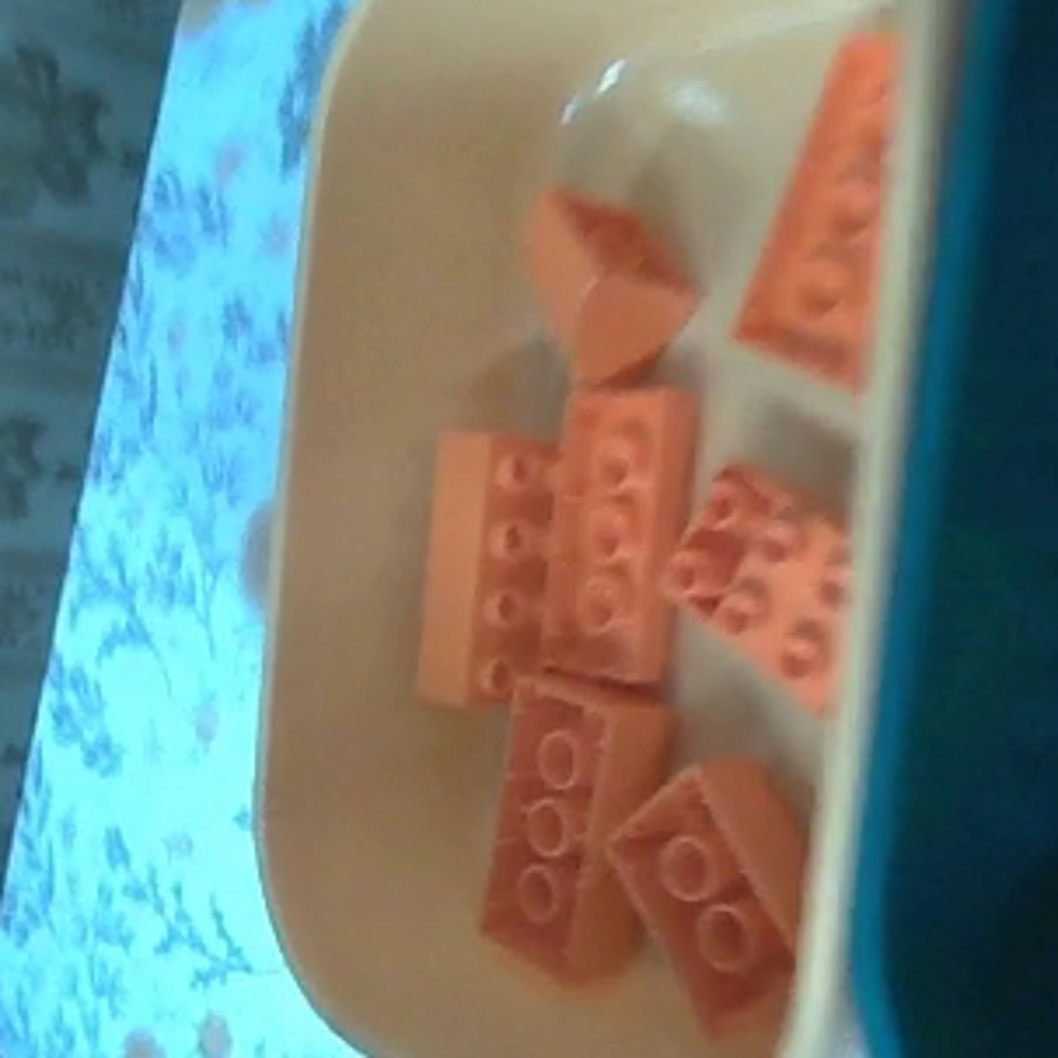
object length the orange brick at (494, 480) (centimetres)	6.3
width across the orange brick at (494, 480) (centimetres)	2.8
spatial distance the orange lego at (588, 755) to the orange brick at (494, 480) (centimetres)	6.7
